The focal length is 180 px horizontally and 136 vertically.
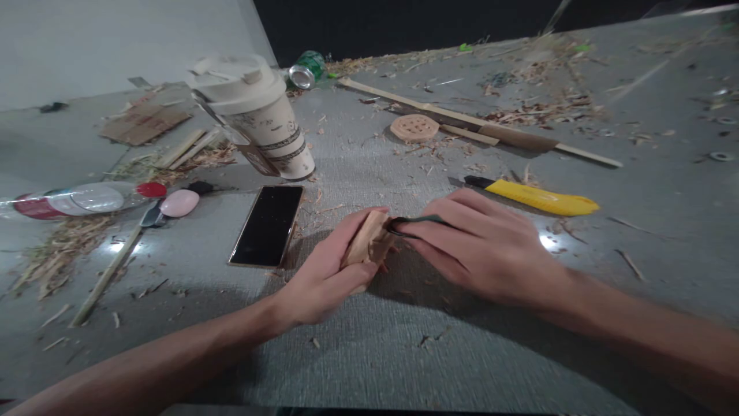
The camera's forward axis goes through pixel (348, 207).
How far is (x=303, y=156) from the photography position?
10.61 inches

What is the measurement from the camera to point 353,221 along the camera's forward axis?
0.579 feet

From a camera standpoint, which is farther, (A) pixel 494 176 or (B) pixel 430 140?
(B) pixel 430 140

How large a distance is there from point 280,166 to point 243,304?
0.243 m

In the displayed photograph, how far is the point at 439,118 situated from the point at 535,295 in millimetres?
379

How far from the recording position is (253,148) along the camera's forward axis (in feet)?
0.723

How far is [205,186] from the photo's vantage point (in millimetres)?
329

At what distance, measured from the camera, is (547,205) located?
0.775 feet

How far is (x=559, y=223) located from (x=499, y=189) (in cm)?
9.1

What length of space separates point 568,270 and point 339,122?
17.35 inches

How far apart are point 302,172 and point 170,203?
22.6 cm

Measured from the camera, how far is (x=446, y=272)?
152mm

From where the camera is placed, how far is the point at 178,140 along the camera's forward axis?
1.367 feet

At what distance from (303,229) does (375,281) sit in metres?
0.133

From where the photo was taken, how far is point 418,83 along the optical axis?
0.431 metres

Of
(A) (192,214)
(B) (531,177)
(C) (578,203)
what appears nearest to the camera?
(C) (578,203)

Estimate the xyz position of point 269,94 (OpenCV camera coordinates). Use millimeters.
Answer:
(-73, -138, 168)

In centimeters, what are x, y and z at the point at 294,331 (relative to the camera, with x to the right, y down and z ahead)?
(-6.2, 18.6, 20.6)

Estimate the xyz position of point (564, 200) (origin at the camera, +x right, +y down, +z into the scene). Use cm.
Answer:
(27.6, -1.2, 23.4)

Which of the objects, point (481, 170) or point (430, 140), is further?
point (430, 140)

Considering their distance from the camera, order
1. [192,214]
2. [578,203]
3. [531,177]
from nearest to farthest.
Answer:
[578,203]
[531,177]
[192,214]

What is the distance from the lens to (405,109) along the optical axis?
38.4 cm

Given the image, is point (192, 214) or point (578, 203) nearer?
point (578, 203)
